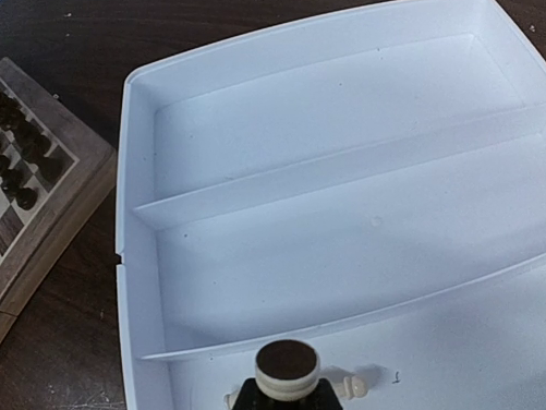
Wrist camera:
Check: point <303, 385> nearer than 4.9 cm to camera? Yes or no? no
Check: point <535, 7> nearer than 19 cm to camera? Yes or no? no
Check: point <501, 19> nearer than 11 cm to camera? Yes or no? no
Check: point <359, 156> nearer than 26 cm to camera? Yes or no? yes
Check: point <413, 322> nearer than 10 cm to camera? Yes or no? no
